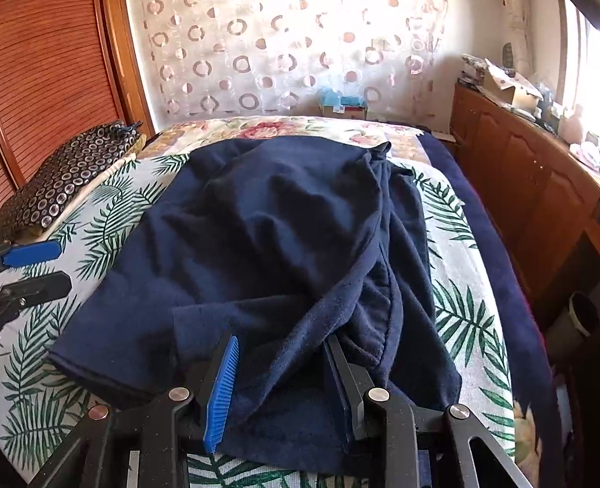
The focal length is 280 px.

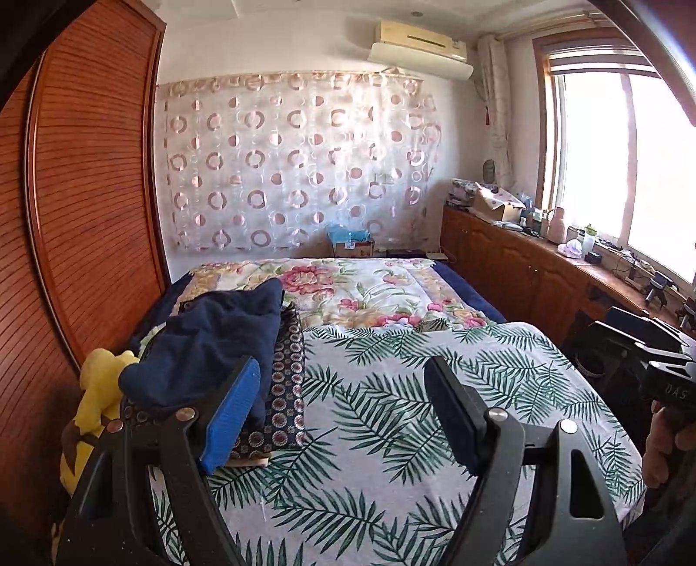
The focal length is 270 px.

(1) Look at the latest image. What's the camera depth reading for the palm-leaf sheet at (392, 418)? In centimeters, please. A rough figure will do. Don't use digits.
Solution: Thirty centimetres
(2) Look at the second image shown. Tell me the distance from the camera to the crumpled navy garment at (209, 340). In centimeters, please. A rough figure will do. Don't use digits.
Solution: Thirty centimetres
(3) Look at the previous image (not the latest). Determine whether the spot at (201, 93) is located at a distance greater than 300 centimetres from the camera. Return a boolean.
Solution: False
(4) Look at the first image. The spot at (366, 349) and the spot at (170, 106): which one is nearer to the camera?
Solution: The spot at (366, 349)
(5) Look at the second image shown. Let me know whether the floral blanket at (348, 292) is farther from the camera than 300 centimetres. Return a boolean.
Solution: False
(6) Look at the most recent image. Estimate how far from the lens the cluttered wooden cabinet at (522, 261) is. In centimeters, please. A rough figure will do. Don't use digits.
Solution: One hundred thirty-seven centimetres
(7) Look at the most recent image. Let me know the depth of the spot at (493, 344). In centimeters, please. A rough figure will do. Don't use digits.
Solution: Forty-one centimetres
